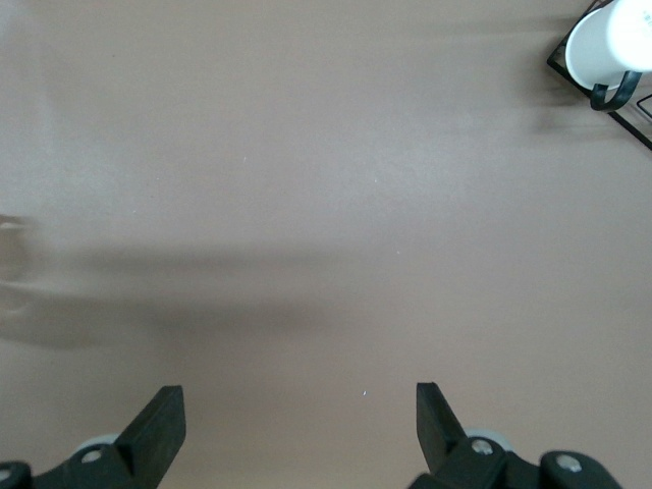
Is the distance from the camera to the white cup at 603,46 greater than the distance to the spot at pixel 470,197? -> nope
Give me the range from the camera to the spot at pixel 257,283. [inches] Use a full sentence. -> The spot at pixel 257,283 sits 23.4 inches from the camera.
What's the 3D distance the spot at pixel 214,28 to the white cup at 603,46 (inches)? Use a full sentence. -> The direct distance between the spot at pixel 214,28 and the white cup at 603,46 works out to 19.3 inches.
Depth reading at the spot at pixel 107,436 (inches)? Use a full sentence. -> Relative to the camera, the spot at pixel 107,436 sits at a depth of 25.0 inches.
